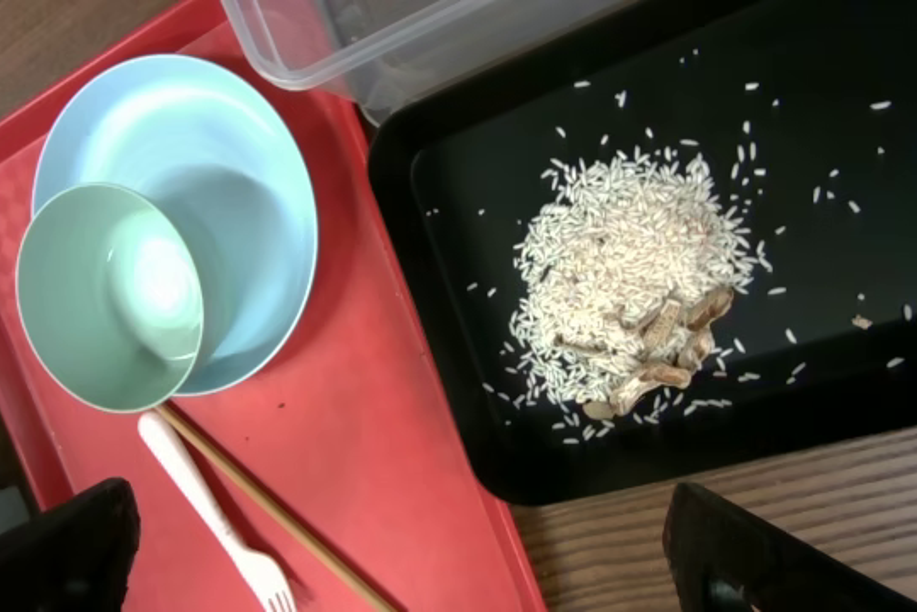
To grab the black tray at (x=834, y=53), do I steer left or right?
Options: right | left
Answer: right
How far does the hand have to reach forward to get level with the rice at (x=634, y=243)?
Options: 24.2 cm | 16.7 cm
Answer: 16.7 cm
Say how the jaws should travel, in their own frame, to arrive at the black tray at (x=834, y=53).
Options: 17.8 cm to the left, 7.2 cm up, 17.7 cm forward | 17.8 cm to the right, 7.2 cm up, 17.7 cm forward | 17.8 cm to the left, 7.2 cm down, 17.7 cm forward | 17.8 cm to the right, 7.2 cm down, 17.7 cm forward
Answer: 17.8 cm to the right, 7.2 cm up, 17.7 cm forward
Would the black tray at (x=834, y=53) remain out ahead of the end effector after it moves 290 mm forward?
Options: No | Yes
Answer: No
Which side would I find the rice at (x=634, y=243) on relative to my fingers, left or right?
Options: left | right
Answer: right
